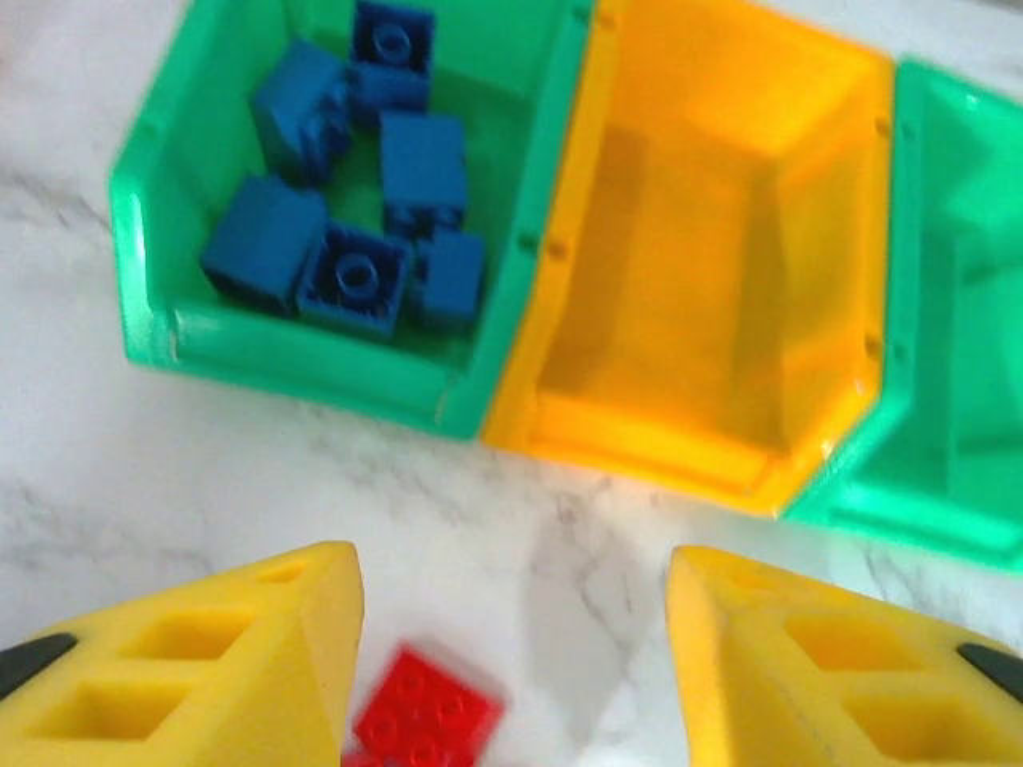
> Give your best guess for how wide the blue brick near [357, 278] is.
3.3 cm.
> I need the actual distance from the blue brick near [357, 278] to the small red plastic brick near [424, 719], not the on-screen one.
15.2 cm.
